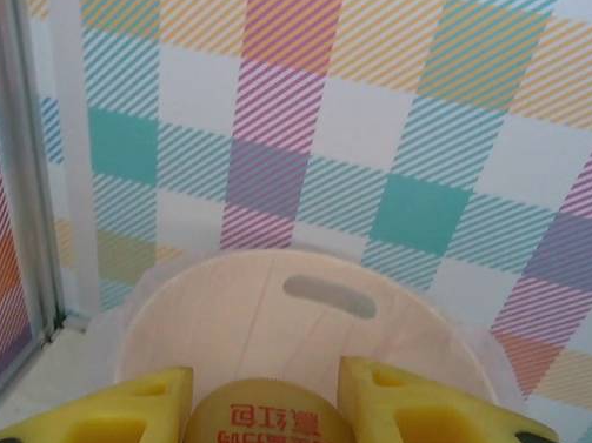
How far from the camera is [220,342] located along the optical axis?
1.457ft

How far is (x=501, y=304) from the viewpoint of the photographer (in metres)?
0.57

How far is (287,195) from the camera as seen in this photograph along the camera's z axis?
53.5cm

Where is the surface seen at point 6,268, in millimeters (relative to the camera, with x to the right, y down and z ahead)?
(-383, 63, 582)

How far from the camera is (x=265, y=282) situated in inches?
17.13

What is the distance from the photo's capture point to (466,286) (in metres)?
0.56

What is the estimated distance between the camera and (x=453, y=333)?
0.37 m

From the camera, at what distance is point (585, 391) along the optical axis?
613 mm

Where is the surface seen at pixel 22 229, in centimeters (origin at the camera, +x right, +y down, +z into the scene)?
(-36.2, 1.1, 58.5)

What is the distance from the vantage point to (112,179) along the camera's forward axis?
0.56m

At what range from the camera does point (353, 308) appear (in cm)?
44.3

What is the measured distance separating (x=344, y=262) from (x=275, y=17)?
24.0cm

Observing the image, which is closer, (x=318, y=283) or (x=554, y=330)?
(x=318, y=283)

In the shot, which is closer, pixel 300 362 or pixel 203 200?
pixel 300 362

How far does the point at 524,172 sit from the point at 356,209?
17.3 cm

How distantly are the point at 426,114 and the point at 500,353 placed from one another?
0.23 metres

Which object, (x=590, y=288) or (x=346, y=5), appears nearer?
(x=346, y=5)

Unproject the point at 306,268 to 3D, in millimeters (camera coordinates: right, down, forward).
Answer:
(9, 44, 434)

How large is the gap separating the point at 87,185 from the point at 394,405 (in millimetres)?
578

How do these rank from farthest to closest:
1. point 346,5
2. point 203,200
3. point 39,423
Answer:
point 203,200 > point 346,5 > point 39,423

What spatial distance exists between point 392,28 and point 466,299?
0.33m

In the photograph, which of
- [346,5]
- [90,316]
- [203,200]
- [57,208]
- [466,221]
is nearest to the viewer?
[346,5]

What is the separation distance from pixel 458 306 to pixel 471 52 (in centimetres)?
30.0
